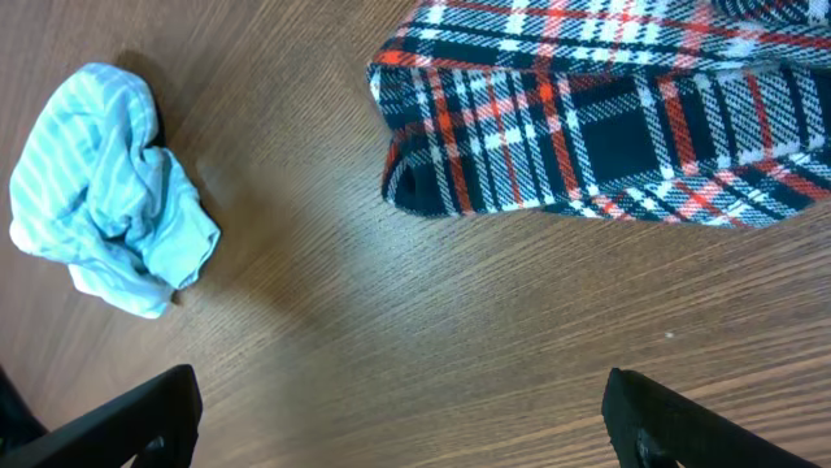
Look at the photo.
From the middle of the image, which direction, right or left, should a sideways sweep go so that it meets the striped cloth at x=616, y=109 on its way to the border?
Right
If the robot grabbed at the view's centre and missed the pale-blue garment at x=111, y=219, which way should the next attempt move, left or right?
Left
